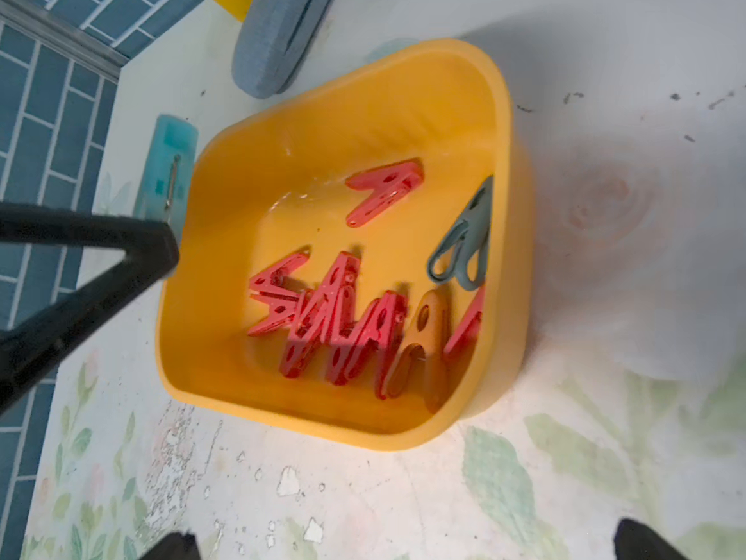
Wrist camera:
Prompt: What is the current distance between the fingertips and the red clothespin at (390, 181)? Measure in inches. No need to be exact. Number only.
Response: 8

Prompt: How should I move, left or right, to get my gripper in line with the shallow yellow-orange plastic storage box at (424, 104)?
Response: right

Prompt: Compute the distance along the gripper's forward axis from the finger tips to the shallow yellow-orange plastic storage box at (424, 104). Measure in inches. No need to be exact. Number only.
Response: 7

Prompt: in gripper-cam coordinates, is the shallow yellow-orange plastic storage box at (424, 104) an up move or a down move?
Response: up

